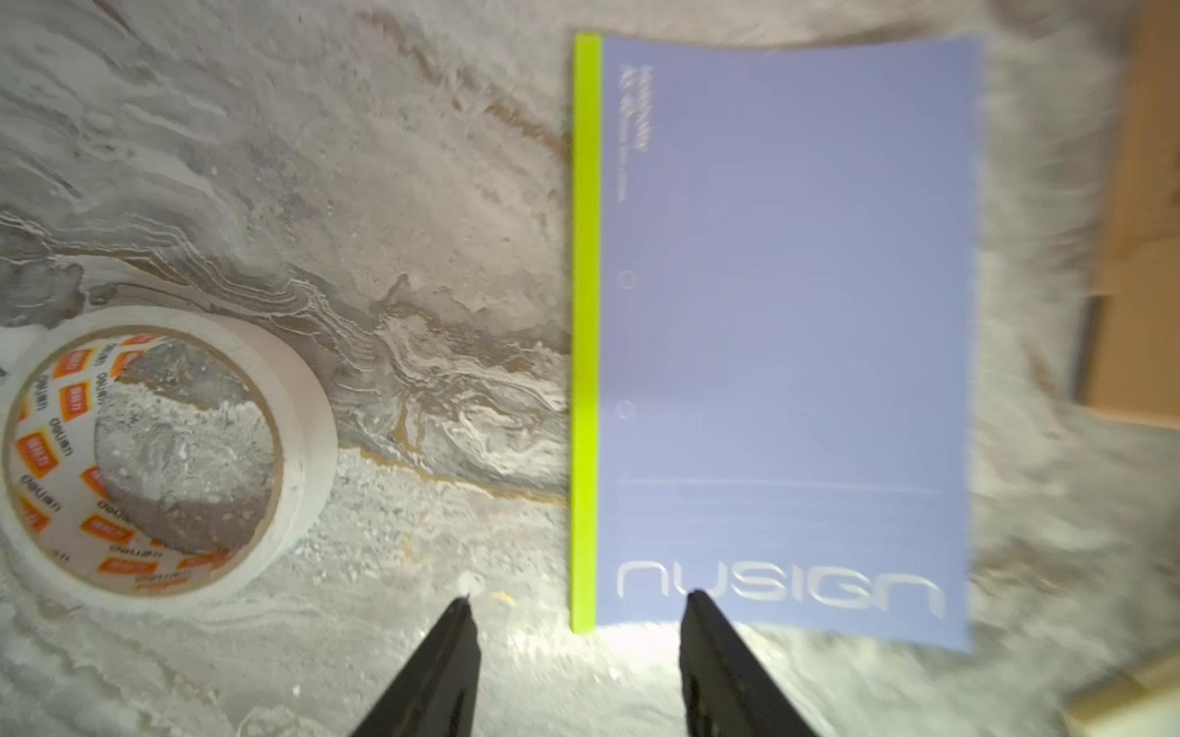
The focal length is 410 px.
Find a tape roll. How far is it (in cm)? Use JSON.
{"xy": [104, 579], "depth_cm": 13.2}
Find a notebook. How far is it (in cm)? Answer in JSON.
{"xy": [776, 175], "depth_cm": 16.7}
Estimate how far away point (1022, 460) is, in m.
0.19
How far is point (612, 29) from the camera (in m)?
0.16
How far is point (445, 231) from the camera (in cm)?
15.6
